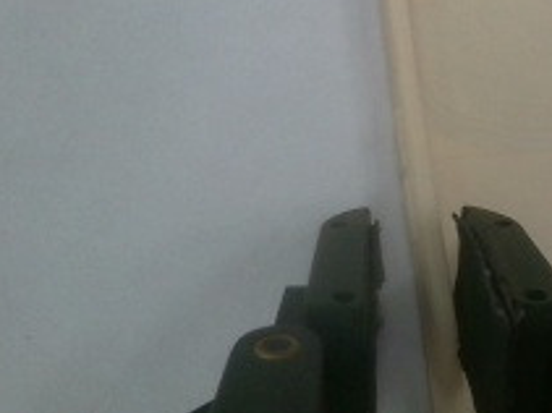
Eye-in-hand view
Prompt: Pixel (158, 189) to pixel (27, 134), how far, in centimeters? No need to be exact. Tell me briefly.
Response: It comes to 3 cm.

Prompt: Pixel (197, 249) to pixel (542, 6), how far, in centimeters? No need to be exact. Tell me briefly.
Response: It comes to 9 cm.

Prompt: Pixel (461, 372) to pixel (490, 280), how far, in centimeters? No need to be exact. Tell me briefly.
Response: It comes to 3 cm.

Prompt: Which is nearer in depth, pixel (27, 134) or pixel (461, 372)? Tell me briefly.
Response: Pixel (461, 372) is closer to the camera.

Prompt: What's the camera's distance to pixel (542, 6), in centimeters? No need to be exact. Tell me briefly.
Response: Approximately 12 cm.

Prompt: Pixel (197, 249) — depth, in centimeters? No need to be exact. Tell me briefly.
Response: That's 12 cm.

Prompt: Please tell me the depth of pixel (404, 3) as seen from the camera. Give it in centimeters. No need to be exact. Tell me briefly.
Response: Roughly 12 cm.

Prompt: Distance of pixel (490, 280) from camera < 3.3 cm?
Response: No.

